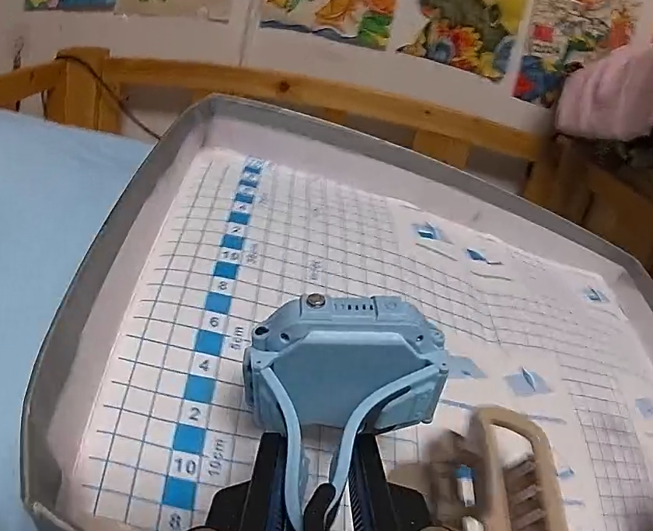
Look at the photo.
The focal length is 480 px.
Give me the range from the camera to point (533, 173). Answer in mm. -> about 961 millimeters
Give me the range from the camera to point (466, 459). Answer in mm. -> about 145 millimeters
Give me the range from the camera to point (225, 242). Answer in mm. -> about 220 millimeters
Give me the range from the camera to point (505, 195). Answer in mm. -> about 309 millimeters
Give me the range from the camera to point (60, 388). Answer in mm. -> about 123 millimeters
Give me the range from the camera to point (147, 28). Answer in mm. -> about 873 millimeters
